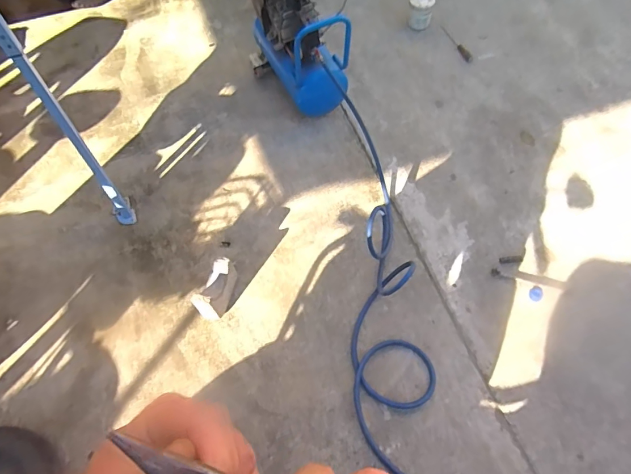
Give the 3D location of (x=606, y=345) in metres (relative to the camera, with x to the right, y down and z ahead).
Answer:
(0.847, 0.316, 1.224)

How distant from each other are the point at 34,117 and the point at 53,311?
2.498 ft

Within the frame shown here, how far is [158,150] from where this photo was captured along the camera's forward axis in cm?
157.1

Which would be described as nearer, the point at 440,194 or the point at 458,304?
the point at 458,304

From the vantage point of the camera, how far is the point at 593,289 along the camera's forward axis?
131.4 centimetres

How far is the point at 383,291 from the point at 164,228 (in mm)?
770

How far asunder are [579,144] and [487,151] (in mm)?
349

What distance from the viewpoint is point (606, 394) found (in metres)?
1.15

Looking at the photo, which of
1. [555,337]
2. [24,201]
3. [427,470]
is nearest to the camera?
[427,470]

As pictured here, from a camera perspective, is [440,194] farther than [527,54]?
No

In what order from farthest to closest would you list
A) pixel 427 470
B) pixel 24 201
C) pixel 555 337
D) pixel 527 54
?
pixel 527 54 > pixel 24 201 > pixel 555 337 > pixel 427 470

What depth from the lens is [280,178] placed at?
153.3cm

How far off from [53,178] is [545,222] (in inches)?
68.25

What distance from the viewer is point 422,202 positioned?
4.845 ft

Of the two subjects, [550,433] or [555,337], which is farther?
[555,337]

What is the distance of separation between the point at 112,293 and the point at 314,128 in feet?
3.00

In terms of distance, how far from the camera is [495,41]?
1802mm

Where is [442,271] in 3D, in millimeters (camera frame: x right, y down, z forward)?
(413, 109, 1358)

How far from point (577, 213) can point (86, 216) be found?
5.540ft

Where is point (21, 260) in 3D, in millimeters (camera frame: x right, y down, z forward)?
(-990, 78, 1417)

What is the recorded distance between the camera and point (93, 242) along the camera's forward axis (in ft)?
4.70

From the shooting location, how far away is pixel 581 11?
1900mm

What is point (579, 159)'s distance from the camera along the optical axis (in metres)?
1.52
